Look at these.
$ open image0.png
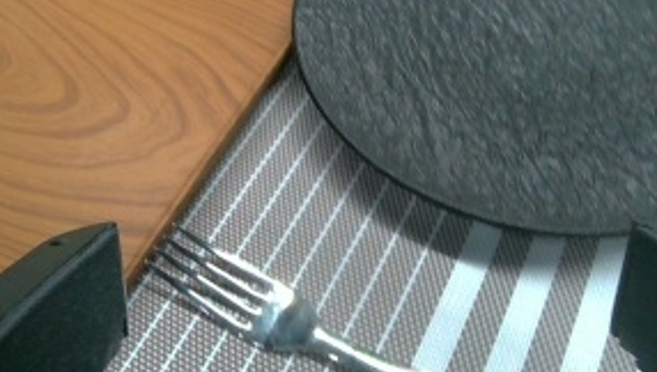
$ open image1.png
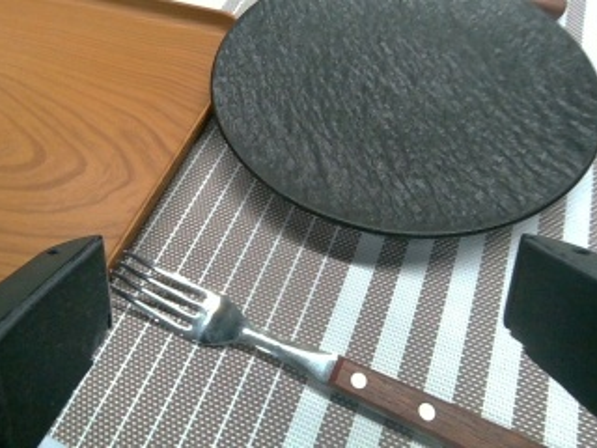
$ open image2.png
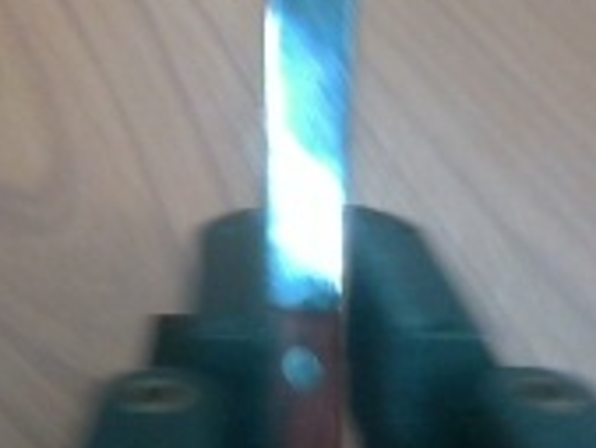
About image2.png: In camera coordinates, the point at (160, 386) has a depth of 72 millimetres.
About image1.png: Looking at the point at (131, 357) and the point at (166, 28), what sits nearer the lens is the point at (131, 357).
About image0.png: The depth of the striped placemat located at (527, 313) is 177 millimetres.
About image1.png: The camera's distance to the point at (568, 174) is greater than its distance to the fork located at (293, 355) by 28 millimetres.
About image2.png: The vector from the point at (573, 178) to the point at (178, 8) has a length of 79 millimetres.
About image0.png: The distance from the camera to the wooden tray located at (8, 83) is 232 millimetres.
